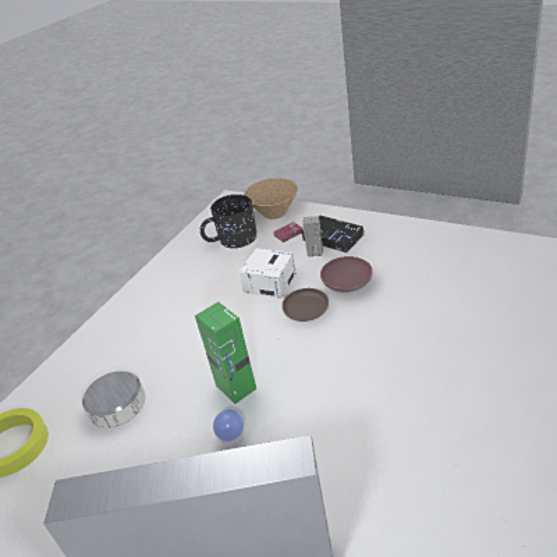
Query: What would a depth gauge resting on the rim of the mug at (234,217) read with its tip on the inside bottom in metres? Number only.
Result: 0.079
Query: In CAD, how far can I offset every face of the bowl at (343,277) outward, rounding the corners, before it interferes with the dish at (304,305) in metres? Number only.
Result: 0.011
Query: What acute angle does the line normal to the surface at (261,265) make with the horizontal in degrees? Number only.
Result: 90
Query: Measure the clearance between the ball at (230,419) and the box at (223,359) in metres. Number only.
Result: 0.032
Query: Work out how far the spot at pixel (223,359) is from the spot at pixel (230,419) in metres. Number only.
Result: 0.082
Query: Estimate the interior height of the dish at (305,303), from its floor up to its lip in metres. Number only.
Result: 0.010
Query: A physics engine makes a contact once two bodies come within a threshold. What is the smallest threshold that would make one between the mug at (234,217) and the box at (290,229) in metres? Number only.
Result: 0.036
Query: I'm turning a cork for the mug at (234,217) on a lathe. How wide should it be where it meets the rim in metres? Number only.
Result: 0.082
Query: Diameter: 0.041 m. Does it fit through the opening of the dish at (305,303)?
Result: yes
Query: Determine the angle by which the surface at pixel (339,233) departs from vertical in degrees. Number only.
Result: 89
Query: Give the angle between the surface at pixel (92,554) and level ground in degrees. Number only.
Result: 90
